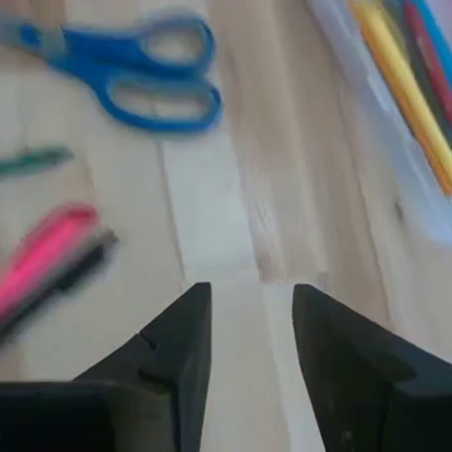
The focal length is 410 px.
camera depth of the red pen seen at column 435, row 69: 10.5 inches.
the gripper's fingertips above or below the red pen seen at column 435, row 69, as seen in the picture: Below.
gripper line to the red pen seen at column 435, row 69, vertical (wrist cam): Up by 2.3 inches.
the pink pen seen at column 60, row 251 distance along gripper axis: 4.4 inches.
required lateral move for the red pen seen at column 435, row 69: Right.
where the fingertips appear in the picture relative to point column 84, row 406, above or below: Above.
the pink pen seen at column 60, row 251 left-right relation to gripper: Left.
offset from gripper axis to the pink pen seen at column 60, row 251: Left by 3.8 inches, down by 1.4 inches.
